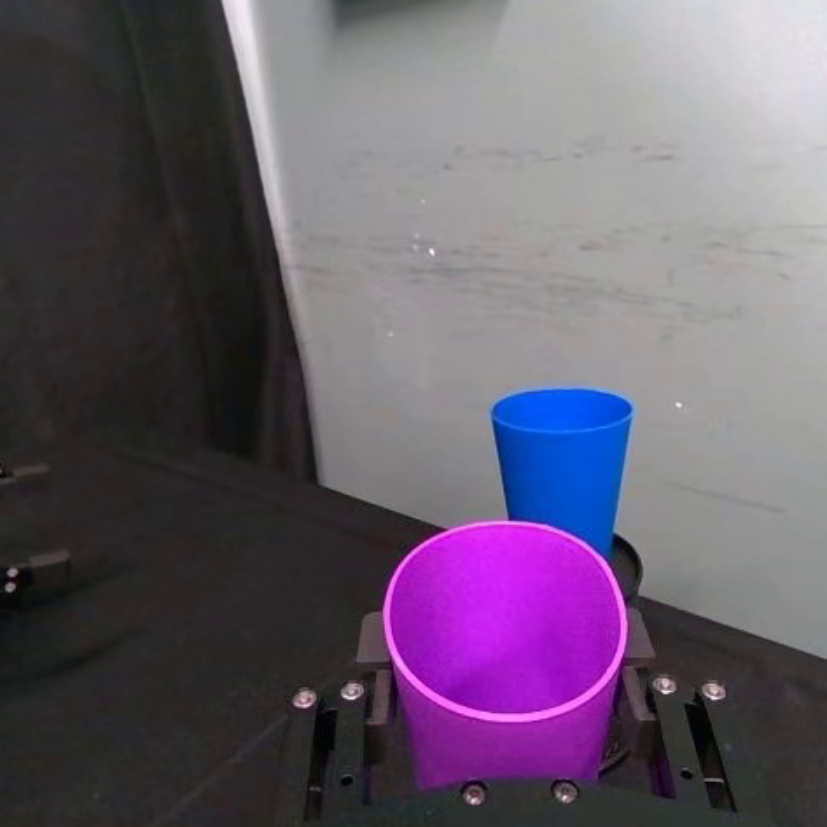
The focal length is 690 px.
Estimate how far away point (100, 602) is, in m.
0.499
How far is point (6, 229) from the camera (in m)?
0.771
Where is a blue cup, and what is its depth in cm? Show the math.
Position in the image: (562, 462)
Endpoints: (498, 455), (621, 475)
Size in pixels = sqrt((621 - 498)^2 + (475 - 455)^2) = 125 px
Real size: about 5.4 cm
Depth = focal length * real size / size in pixels = 690 * 5.4 / 125 = 29.8 cm
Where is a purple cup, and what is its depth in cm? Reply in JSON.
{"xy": [504, 651], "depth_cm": 17.7}
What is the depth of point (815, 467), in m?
0.626
